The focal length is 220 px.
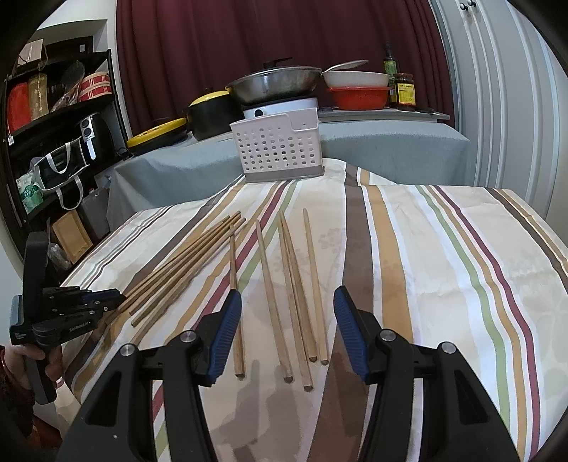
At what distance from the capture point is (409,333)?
13.9 cm

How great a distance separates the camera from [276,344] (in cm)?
16.0

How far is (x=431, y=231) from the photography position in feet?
0.77

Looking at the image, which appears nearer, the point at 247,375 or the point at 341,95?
the point at 247,375

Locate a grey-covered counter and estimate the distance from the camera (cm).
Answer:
[391,142], 45.7 cm

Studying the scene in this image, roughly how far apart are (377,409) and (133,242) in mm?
476

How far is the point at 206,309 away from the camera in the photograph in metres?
0.20

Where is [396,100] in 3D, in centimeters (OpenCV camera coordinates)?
(35.7, -45.7, 53.6)

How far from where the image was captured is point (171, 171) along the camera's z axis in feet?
2.11

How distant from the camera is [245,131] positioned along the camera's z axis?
1.367 feet

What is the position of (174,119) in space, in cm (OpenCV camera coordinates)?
(-67.8, -73.0, 103.6)

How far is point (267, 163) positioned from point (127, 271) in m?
0.35

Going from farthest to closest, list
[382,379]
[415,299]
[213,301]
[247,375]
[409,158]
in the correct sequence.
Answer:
[409,158], [213,301], [415,299], [247,375], [382,379]

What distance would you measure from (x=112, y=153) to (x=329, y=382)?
1.38 metres

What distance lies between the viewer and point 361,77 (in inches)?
18.01

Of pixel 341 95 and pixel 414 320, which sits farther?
pixel 341 95

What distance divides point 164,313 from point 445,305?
11.15 inches

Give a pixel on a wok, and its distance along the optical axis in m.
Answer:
[277,83], 0.498 m

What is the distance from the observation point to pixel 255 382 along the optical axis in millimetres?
134

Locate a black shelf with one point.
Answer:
[57, 117]
